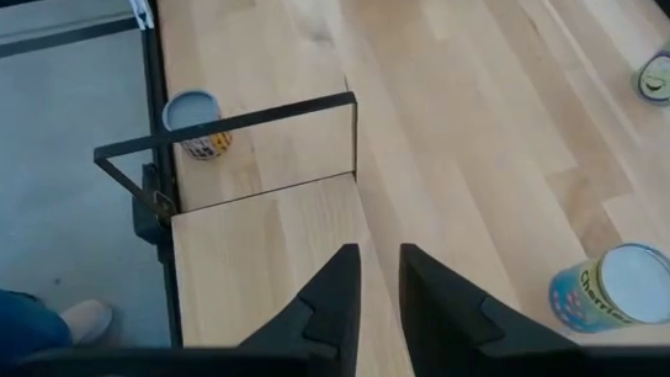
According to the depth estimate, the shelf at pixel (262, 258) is 40cm from the camera.
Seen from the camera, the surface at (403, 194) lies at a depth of 47cm.
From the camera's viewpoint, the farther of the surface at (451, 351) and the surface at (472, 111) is the surface at (472, 111).
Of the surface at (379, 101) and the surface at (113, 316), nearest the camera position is the surface at (379, 101).
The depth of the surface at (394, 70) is 54cm.
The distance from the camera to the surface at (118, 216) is 136cm.
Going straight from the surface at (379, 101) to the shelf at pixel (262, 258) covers 26cm.
